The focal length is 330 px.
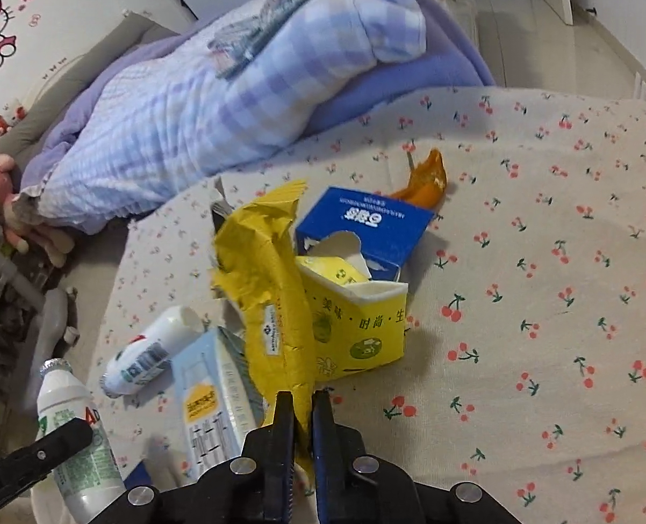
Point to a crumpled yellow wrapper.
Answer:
(269, 289)

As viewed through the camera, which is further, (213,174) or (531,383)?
(213,174)

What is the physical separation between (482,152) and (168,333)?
0.284 m

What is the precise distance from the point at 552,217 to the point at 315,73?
21.5 cm

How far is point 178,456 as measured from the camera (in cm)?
19.5

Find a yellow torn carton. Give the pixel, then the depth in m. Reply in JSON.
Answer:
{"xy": [355, 321], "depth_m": 0.152}

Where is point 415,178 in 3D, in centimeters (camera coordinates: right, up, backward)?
(6.6, 6.2, -23.0)

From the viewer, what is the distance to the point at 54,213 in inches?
37.60

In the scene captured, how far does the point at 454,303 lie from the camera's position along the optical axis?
185mm

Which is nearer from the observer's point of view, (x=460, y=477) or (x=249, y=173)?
(x=460, y=477)

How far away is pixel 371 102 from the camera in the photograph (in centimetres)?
30.5

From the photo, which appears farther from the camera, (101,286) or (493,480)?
(101,286)

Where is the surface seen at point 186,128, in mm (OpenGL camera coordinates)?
(-178, 188, -397)

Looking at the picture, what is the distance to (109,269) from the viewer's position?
1.101 metres

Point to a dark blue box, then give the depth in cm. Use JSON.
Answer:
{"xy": [360, 219], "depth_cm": 22.0}

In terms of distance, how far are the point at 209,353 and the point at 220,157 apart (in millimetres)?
256

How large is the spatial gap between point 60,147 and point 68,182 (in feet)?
1.447

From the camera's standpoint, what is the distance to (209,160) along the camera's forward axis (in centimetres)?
38.0

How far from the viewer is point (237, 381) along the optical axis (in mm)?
176

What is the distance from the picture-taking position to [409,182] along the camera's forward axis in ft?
0.763

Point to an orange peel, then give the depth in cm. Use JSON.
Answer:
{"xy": [430, 181], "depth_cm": 22.7}
